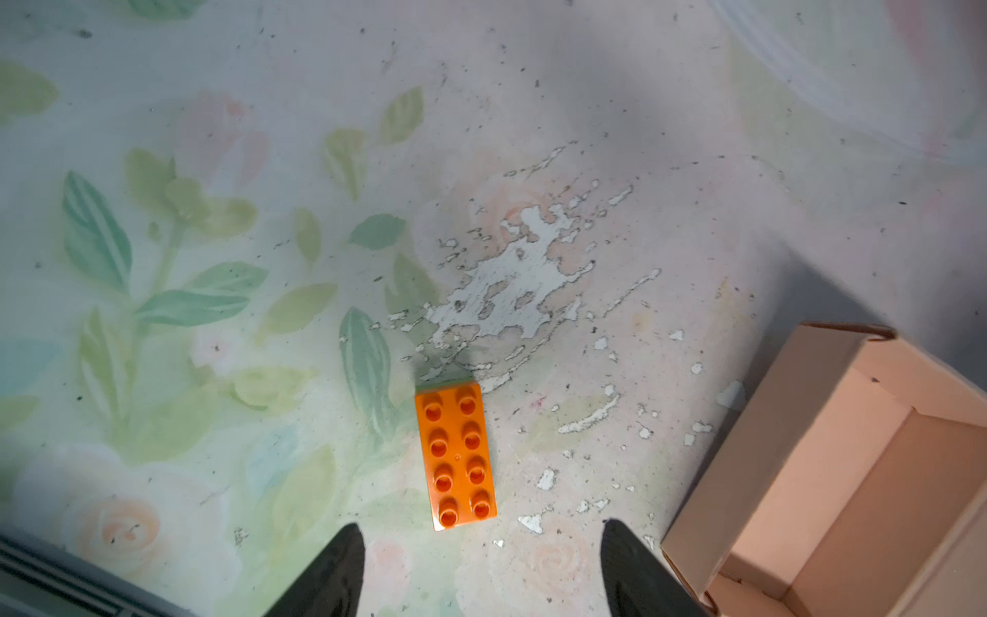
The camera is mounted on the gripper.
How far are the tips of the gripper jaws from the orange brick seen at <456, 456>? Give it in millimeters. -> 74 millimeters.
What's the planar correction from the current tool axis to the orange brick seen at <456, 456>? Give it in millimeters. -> 10 millimeters left, then 36 millimeters down.
